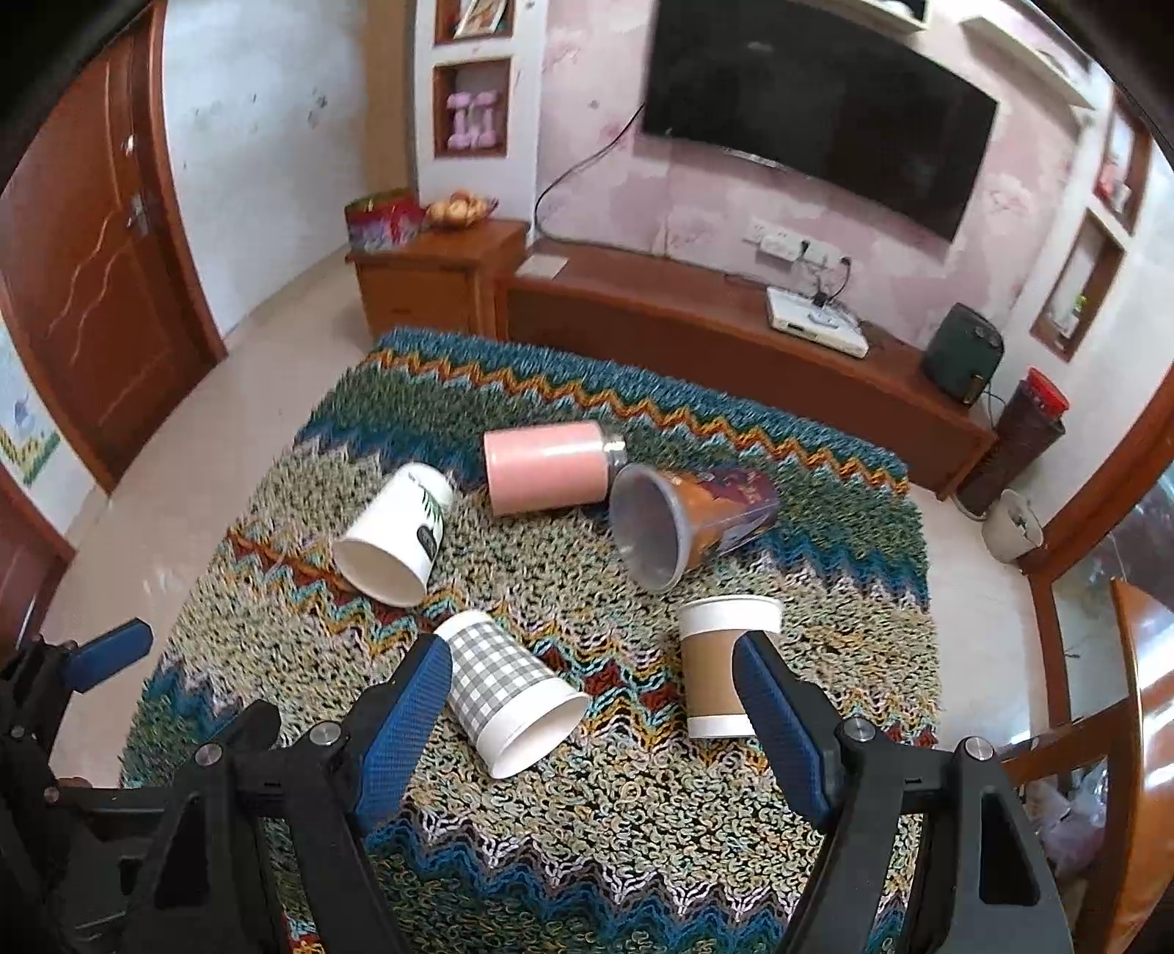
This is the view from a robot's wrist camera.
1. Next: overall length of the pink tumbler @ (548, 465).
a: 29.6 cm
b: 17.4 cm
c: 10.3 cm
c
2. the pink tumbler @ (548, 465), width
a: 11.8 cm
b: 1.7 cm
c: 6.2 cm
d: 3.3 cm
c
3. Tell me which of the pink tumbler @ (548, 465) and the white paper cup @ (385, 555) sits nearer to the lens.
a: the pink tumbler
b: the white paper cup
b
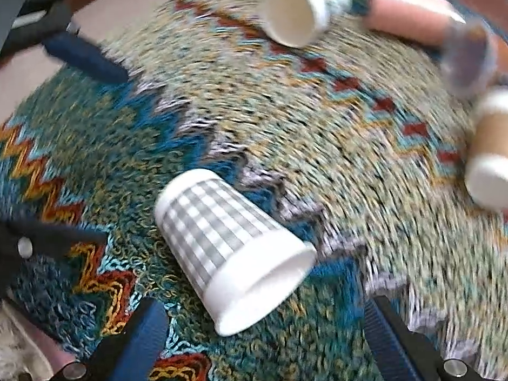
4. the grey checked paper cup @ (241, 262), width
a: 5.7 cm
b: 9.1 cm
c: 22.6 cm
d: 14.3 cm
a
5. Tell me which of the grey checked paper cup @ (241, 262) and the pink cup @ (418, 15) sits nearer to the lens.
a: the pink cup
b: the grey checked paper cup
b
